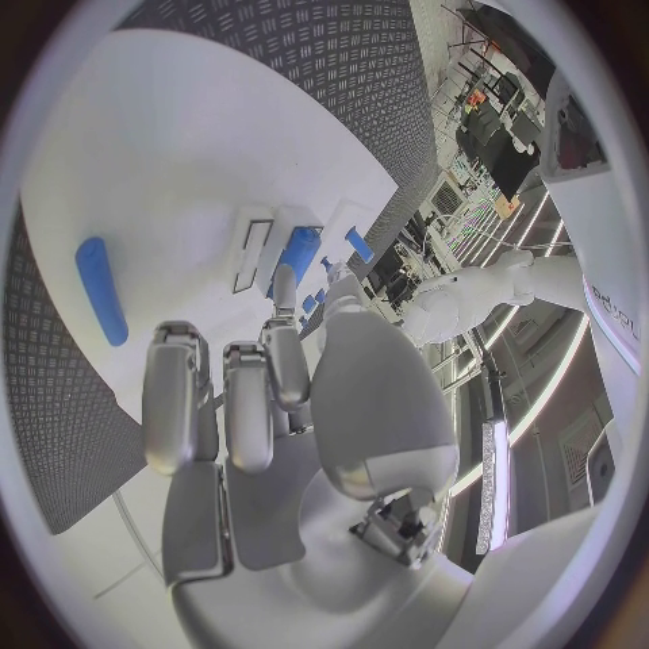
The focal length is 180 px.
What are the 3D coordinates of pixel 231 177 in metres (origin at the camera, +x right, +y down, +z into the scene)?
(-0.047, -0.064, 0.081)

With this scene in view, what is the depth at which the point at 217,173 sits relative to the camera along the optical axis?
0.073 m

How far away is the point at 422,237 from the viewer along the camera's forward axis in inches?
24.98

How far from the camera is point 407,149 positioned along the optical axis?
0.621ft

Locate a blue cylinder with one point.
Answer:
(100, 287)

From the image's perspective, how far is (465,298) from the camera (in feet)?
1.008

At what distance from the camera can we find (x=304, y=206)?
5.63 inches

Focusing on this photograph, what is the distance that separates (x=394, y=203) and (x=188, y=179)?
35.6cm

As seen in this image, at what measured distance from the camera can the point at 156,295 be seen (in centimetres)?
8.7

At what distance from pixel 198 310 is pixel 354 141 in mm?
175

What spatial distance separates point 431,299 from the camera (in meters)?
0.312

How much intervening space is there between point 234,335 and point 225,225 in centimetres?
12.9

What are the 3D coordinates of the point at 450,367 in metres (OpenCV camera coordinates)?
(1.732, 0.456, 1.971)

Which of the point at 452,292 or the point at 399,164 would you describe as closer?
the point at 399,164

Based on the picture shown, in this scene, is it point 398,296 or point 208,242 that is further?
point 398,296

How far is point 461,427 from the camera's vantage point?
5.358 ft

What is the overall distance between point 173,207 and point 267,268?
0.085m

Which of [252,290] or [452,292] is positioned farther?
[452,292]
